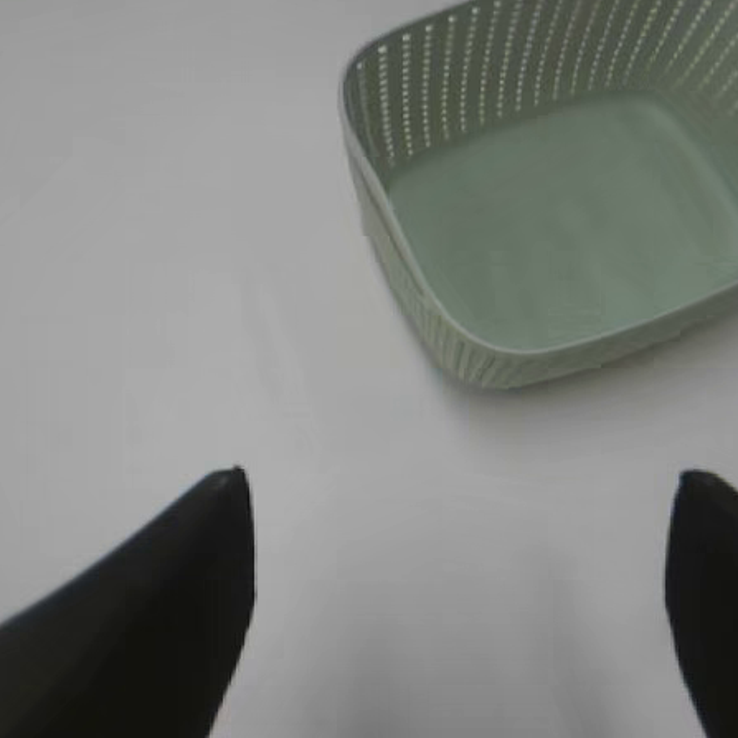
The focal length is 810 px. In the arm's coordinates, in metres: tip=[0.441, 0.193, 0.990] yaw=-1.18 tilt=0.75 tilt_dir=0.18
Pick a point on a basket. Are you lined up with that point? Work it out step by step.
Basket: pixel (591, 151)
Spot straight below the gripper: (340, 598)
Gap right in the picture ≈ 0.123 m
Gap up in the picture ≈ 0.231 m
Picture right, in the arm's axes = (cos(yaw), sin(yaw)) = (cos(-1.18), sin(-1.18)) = (0.381, -0.925)
Picture up, in the arm's axes = (-sin(yaw), cos(yaw)) = (0.925, 0.381)
Move = gap right · picture right + gap up · picture up = 0.123 · (0.381, -0.925) + 0.231 · (0.925, 0.381) = (0.261, -0.026) m
Goal = tip + move = (0.441, 0.193) + (0.261, -0.026) = (0.702, 0.167) m
Length of the move = √(0.261² + (-0.026)²) = 0.262 m
Lined up (within 0.02 m)? 0.262 ≥ 0.02, so no
